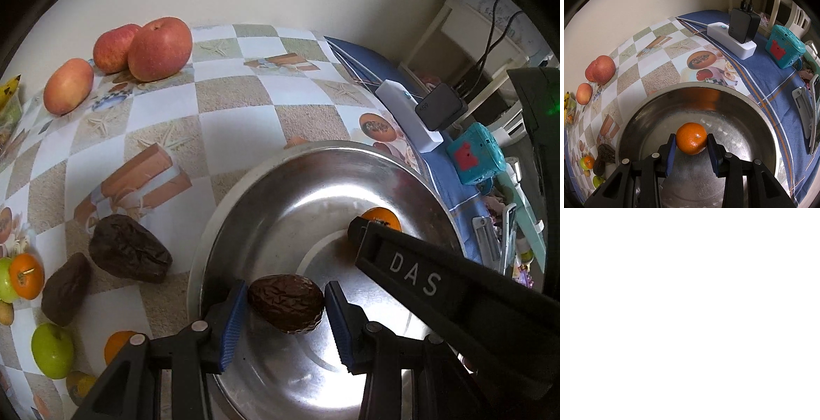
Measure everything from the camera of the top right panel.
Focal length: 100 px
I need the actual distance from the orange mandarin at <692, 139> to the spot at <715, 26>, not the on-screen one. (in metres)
0.231 m.
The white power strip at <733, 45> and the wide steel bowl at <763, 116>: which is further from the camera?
The white power strip.
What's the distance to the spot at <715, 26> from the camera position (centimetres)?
17.2 cm.
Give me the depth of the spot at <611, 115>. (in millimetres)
156 mm.
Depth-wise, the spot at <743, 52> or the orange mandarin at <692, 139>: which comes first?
The orange mandarin at <692, 139>.
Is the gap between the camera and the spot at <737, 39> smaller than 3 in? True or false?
False.
